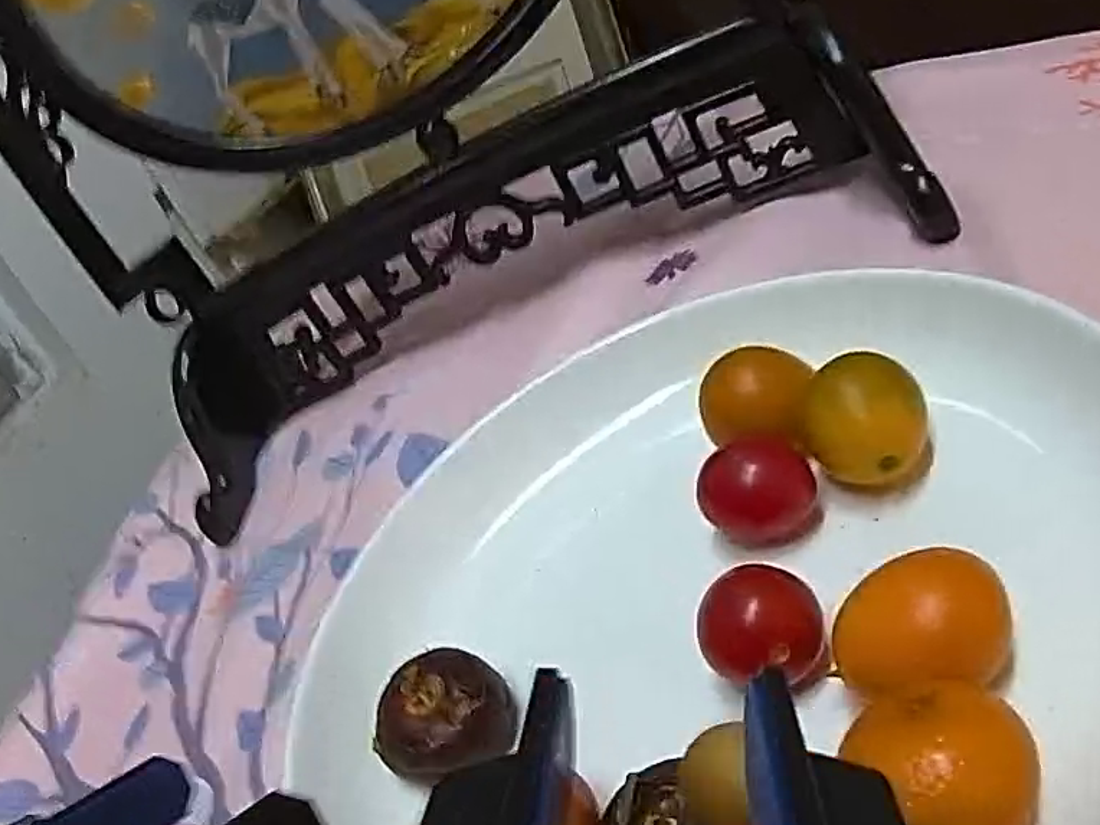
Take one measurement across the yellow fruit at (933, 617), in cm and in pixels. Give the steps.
True span ≈ 3.8 cm
Endpoints: (834, 625), (1011, 612)
Span in the image = √((1011 − 834)² + (625 − 612)²) = 177 px
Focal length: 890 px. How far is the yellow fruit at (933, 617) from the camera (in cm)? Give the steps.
Distance from the camera = focal length × true span / span in the image = 890 × 3.8 / 177 = 19.1 cm
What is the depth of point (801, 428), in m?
0.249
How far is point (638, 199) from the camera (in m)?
0.405
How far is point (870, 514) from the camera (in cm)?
24.6
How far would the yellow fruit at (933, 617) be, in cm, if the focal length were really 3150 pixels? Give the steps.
Distance from the camera = focal length × true span / span in the image = 3150 × 3.8 / 177 = 67.6 cm
